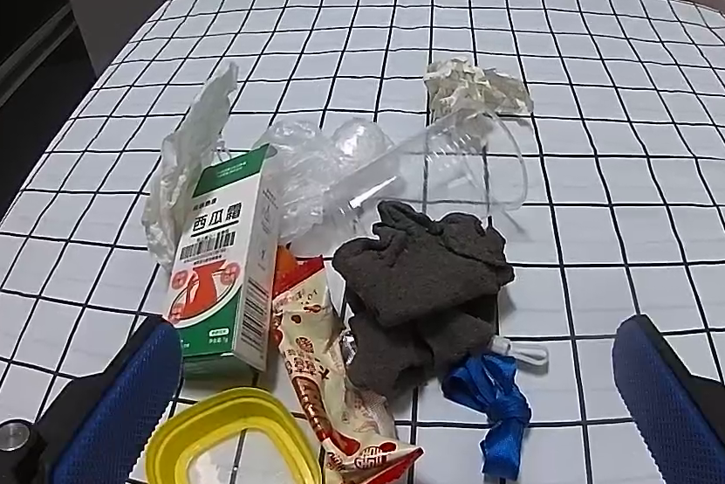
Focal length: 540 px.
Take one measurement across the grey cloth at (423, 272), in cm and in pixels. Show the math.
True size ≈ 7.7 cm
Edge pixels: (415, 210), (438, 376)
Size in pixels = √((438 - 415)² + (376 - 210)²) = 168 px
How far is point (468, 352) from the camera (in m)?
0.23
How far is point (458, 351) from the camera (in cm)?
22.8
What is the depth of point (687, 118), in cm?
38.6
